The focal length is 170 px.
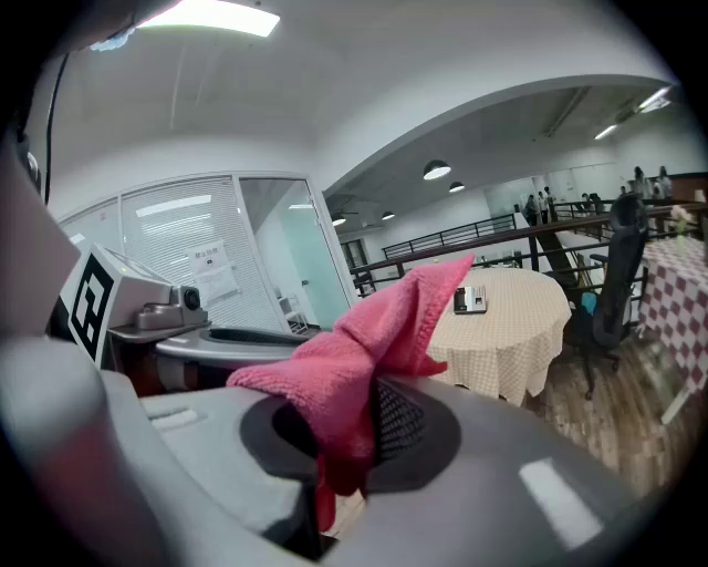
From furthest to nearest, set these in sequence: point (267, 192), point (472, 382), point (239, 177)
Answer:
point (267, 192)
point (239, 177)
point (472, 382)

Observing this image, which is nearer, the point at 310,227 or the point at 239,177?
the point at 239,177

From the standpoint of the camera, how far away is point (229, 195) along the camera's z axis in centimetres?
134.6

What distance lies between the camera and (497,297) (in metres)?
0.729

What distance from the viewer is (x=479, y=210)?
5688 millimetres

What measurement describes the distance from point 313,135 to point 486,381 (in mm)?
3314

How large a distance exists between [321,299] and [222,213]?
74.27 inches

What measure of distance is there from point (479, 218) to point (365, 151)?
6603mm

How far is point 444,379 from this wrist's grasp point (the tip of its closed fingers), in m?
0.744

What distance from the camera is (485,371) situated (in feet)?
1.578

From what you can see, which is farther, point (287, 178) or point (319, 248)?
point (319, 248)

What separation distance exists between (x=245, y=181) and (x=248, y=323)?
155.5 centimetres

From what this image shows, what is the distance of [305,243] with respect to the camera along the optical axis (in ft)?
8.237

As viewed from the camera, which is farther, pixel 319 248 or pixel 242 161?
pixel 319 248

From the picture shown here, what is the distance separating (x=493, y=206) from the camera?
5.329m

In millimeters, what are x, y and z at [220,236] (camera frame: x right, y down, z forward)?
(-1266, -404, 1282)

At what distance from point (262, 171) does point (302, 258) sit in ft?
4.757

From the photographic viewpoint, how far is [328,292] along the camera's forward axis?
2.572 metres

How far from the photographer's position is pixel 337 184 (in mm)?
2167

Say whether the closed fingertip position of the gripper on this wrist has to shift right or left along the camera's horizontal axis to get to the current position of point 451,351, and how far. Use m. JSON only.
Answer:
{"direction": "right", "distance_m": 0.379}

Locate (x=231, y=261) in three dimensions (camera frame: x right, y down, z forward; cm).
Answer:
(-115.7, -16.5, 133.9)

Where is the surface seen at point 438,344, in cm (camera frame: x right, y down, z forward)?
(33.9, 26.8, 61.3)

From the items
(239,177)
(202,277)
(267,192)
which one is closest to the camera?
(202,277)

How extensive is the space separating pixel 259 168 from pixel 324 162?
0.941 m

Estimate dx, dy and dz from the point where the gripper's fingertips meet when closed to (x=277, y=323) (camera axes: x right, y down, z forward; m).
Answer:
(-0.799, 0.403, 1.477)

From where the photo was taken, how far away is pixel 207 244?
1188 mm

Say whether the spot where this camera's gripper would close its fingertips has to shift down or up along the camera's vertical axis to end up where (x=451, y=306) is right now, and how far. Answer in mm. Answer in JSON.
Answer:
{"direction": "down", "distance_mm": 98}
